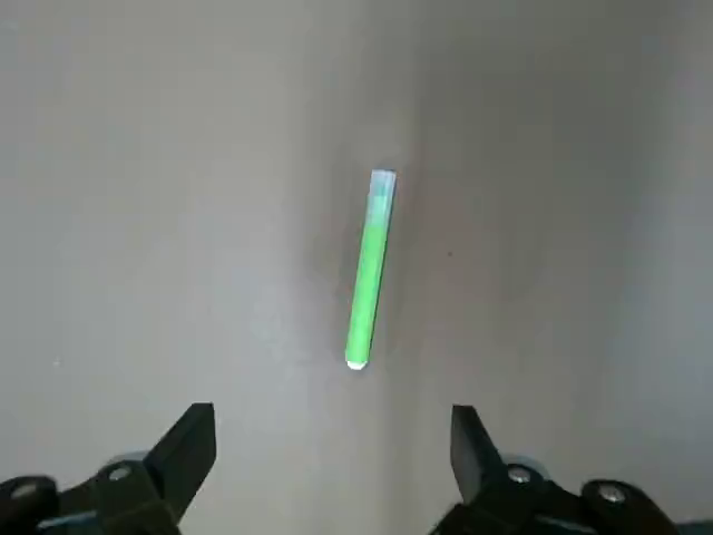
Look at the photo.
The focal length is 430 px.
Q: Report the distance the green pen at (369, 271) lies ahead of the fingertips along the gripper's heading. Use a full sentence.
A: Measured along the approach axis, the fingertips are short of the green pen at (369, 271) by 0.129 meters.
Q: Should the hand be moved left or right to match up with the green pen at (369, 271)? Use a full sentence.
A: In this image, the green pen at (369, 271) sits on the gripper's right.
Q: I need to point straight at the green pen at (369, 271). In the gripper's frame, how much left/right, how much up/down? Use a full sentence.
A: Aligning the claw with the green pen at (369, 271) in the tool frame takes 0.013 meters right and 0.036 meters up.
